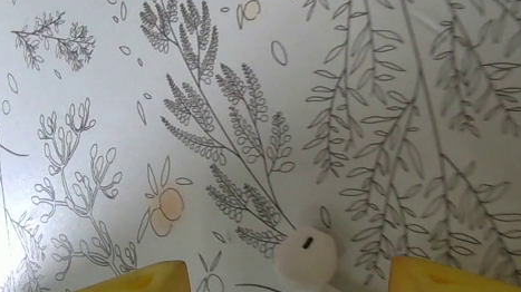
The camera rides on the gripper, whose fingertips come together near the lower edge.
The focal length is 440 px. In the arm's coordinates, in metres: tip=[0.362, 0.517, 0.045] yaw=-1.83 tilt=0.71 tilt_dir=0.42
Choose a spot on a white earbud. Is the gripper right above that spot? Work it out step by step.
White earbud: at (307, 258)
Going straight down, the gripper lands at: (330, 256)
Offset right in the picture ≈ -0.006 m
Offset up in the picture ≈ -0.001 m
Picture right, in the arm's axes = (cos(yaw), sin(yaw)) = (cos(-1.83), sin(-1.83)) = (-0.256, -0.967)
Picture up, in the arm's axes = (-sin(yaw), cos(yaw)) = (0.967, -0.256)
Move = offset right × picture right + offset up × picture up = -0.006 × (-0.256, -0.967) + (-0.001) × (0.967, -0.256) = (0.001, 0.006) m
New position = tip + move = (0.362, 0.517) + (0.001, 0.006) = (0.363, 0.523) m
Distance to move = √(0.001² + 0.006²) = 0.006 m
Lined up (within 0.02 m)? 0.006 < 0.02, so yes
